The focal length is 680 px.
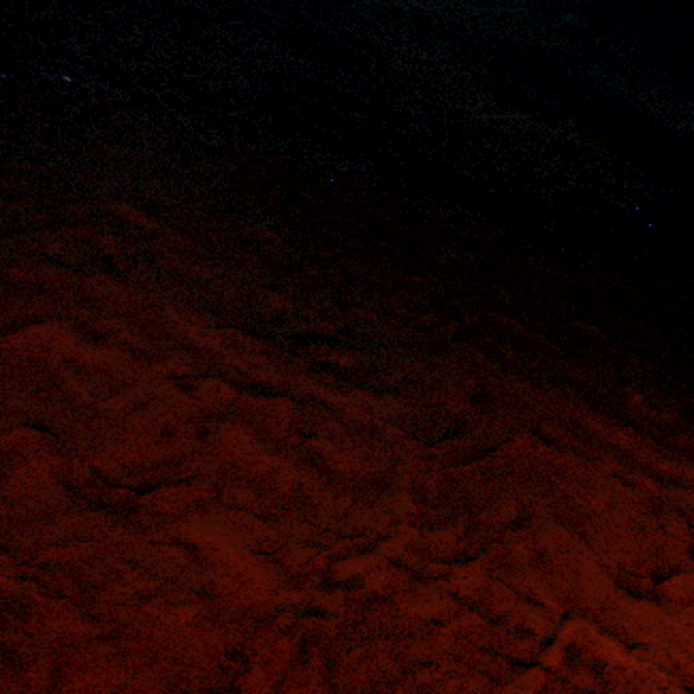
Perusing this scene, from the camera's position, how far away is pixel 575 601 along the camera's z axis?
167 centimetres

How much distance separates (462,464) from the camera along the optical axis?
1945mm

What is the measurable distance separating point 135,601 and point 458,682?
0.70 metres

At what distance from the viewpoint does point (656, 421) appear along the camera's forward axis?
8.17ft

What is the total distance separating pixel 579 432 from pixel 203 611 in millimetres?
1458

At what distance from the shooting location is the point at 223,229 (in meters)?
2.58

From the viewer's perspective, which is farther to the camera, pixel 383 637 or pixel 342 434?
pixel 342 434

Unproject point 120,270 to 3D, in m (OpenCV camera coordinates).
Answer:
(-0.68, -0.21, 2.19)

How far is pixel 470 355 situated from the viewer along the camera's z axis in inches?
94.8

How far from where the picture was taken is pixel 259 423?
6.05 ft

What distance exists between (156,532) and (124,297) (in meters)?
0.85

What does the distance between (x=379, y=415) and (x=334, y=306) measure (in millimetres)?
529

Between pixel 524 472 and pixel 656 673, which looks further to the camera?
pixel 524 472

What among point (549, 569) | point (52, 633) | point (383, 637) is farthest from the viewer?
point (549, 569)

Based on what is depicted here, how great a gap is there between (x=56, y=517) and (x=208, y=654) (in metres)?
0.44

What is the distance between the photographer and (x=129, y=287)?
2.13 meters

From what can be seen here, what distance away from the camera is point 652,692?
1.49 m

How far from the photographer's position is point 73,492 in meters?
1.52

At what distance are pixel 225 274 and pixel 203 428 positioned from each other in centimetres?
72

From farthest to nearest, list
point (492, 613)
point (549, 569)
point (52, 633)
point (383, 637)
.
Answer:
1. point (549, 569)
2. point (492, 613)
3. point (383, 637)
4. point (52, 633)

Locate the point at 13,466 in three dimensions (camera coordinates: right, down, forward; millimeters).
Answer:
(-713, 270, 1520)

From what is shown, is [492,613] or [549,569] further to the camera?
[549,569]

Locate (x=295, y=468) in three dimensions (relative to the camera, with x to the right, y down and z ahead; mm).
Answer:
(-128, 324, 1753)
